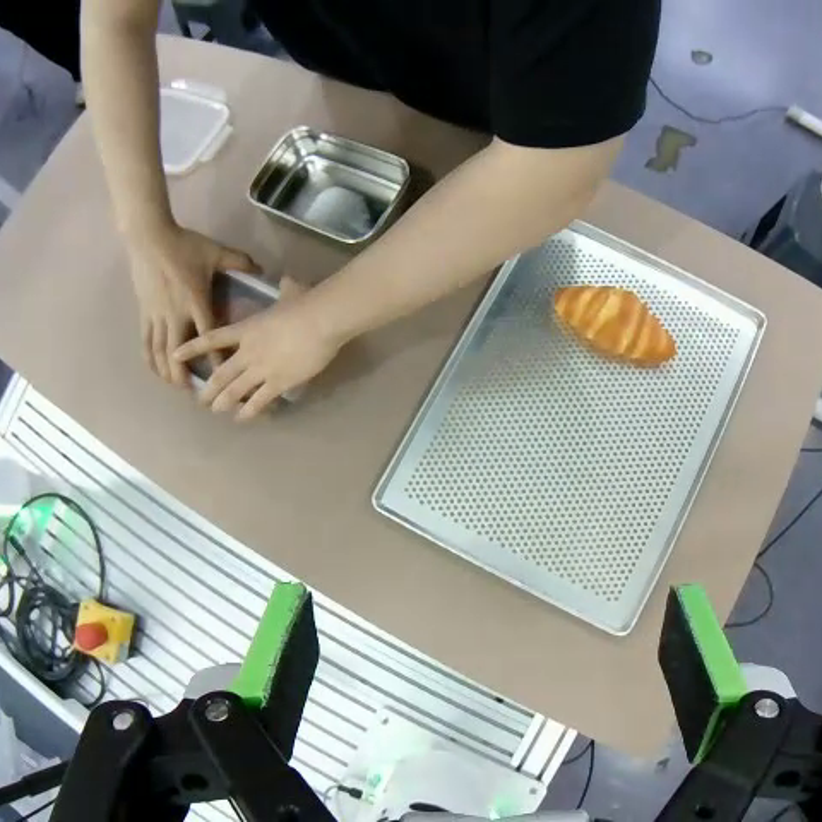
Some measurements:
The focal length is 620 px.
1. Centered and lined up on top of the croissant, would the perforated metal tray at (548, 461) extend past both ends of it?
yes
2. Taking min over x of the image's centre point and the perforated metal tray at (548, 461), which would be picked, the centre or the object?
the centre
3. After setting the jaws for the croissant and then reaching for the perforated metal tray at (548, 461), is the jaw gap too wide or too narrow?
too narrow
